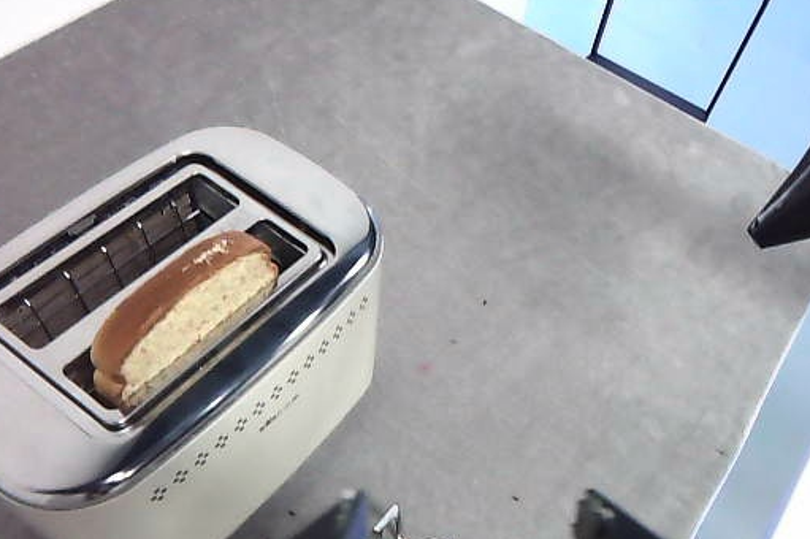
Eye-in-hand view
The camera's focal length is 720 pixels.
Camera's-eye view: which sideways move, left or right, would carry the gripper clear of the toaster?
Right.

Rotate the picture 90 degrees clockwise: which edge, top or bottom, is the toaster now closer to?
Top.

